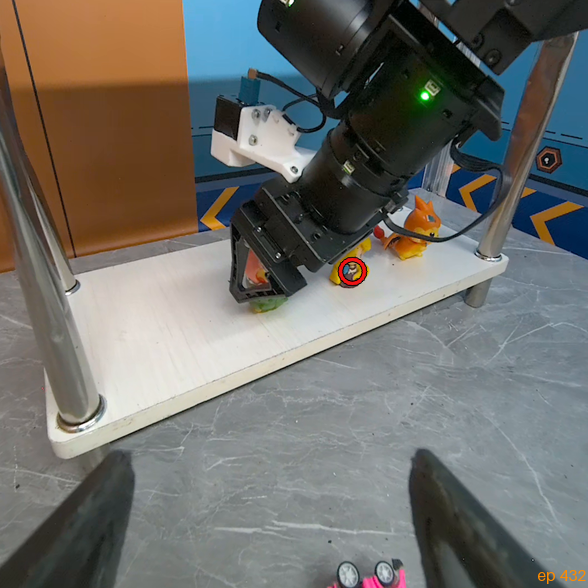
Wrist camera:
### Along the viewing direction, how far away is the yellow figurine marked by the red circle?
About 0.387 metres

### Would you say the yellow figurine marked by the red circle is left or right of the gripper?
Right

